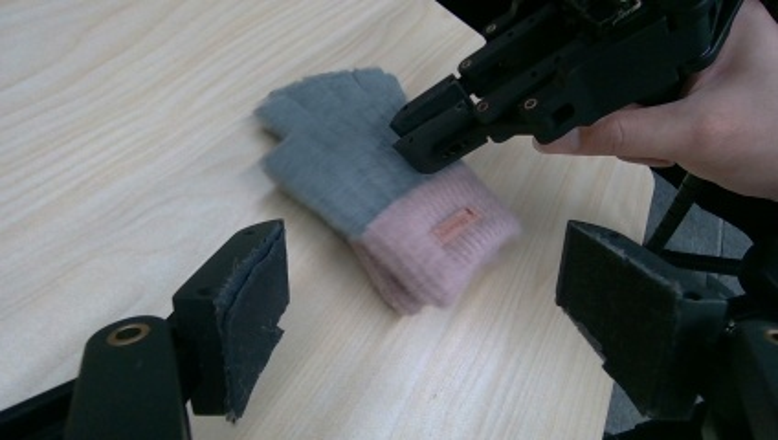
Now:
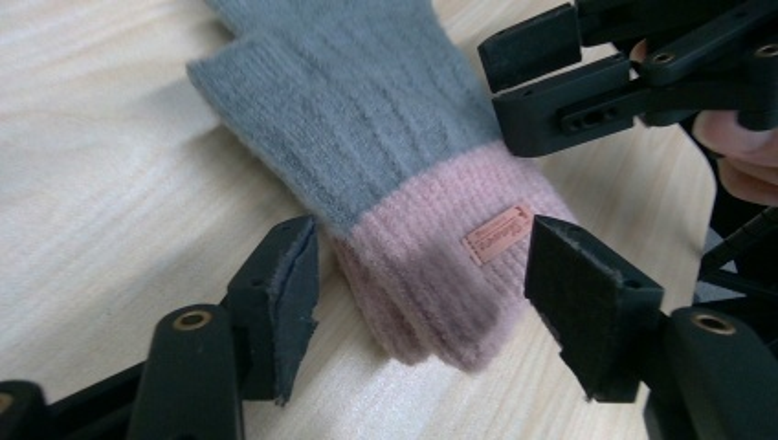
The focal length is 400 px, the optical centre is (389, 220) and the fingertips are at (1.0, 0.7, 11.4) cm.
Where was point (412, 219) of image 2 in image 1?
[396, 224]
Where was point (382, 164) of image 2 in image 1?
[376, 195]
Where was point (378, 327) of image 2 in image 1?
[388, 293]
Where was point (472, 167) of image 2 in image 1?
[433, 188]
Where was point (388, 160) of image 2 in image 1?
[379, 192]
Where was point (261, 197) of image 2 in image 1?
[307, 227]
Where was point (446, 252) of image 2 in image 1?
[419, 240]
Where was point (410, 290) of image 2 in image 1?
[398, 264]
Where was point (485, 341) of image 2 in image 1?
[448, 286]
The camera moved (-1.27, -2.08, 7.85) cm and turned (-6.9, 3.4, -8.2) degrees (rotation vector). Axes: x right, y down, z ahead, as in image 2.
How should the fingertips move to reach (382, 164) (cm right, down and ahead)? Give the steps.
Same point in image 1: (376, 195)
Lens distortion: small
Corrected for the turn = (376, 195) rotated by (6.9, -3.4, 8.2) degrees = (359, 143)
Disparity in x = 359 − 382 = -23 px
Pixels from centre = 359 − 389 = -30 px
Depth = (focal length × move right − pixels from centre × move ahead) ÷ disparity = (400 × (-1.27) − (-30) × 7.85) ÷ (-23) = (-508 − (-235.5)) ÷ (-23) = -272.5 ÷ (-23) = 11.8 cm
Right of the camera = (x − centre x) × depth ÷ focal length = (382 − 389) × 11.8 ÷ 400 = -0.2 cm
Down from the camera = (y − centre y) × depth ÷ focal length = (164 − 220) × 11.8 ÷ 400 = -1.7 cm
From the fingertips = (right, down, depth) − fingertips = (-0.2, -1.7, 11.8) − (1.0, 0.7, 11.4) = (-1.2, -2.4, 0.4) cm
Would closing now pinch that exact spot? no
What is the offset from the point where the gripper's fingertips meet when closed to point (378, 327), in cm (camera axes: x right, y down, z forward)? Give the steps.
Same point in image 1: (388, 293)
Lens distortion: small
Corrected for the turn = (388, 293) rotated by (6.9, -3.4, 8.2) degrees = (358, 242)
Disparity in y = 242 − 327 = -85 px
Pixels from centre = 242 − 220 = 22 px
Depth = (focal length × move down − pixels from centre × move ahead) ÷ disparity = (400 × (-2.08) − 22 × 7.85) ÷ (-85) = (-832 − 172.7) ÷ (-85) = -1004.7 ÷ (-85) = 11.8 cm
Right of the camera = (x − centre x) × depth ÷ focal length = (378 − 389) × 11.8 ÷ 400 = -0.3 cm
Down from the camera = (y − centre y) × depth ÷ focal length = (327 − 220) × 11.8 ÷ 400 = 3.2 cm
From the fingertips = (right, down, depth) − fingertips = (-0.3, 3.2, 11.8) − (1.0, 0.7, 11.4) = (-1.3, 2.5, 0.4) cm
Would closing now pinch that exact spot? no
